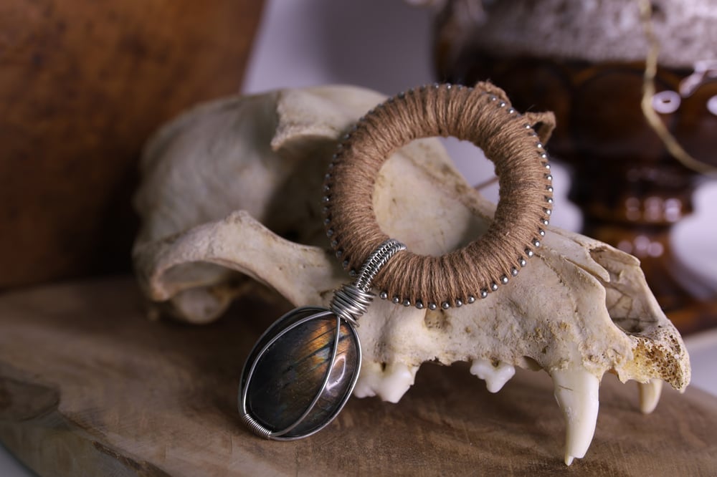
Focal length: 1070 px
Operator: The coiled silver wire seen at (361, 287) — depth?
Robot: I'd estimate 210 mm.
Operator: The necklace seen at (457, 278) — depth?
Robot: I'd estimate 206 mm.
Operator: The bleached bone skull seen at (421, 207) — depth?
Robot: I'd estimate 230 mm.
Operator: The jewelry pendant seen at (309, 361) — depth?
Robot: I'd estimate 208 mm.
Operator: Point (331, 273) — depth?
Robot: I'd estimate 224 mm.
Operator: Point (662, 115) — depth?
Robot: I'd estimate 285 mm.
